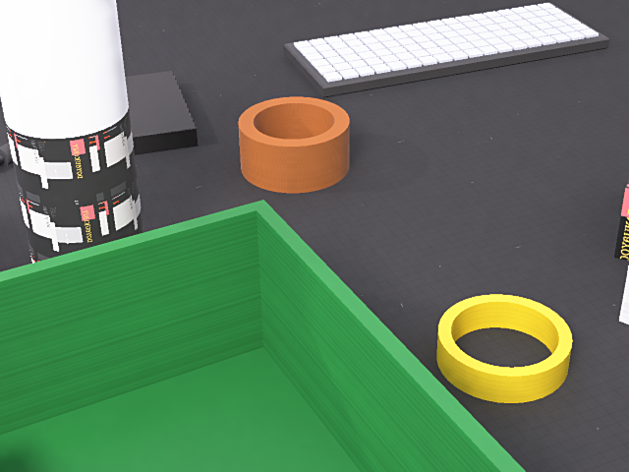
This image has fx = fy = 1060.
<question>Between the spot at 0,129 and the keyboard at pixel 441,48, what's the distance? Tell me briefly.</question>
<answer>It comes to 49.6 cm.</answer>
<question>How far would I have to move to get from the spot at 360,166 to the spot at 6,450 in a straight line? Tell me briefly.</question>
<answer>~45.3 cm</answer>
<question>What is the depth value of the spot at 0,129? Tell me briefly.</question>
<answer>The camera is 108.7 cm from the spot at 0,129.</answer>
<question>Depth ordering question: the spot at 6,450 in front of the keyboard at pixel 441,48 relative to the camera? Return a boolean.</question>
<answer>True</answer>
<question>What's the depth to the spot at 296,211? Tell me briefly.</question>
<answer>Around 94.1 cm.</answer>
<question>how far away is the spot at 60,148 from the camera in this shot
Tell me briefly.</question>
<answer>It's 73.3 cm away.</answer>
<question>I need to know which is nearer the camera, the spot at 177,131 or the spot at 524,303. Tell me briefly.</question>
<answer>The spot at 524,303 sits closer.</answer>
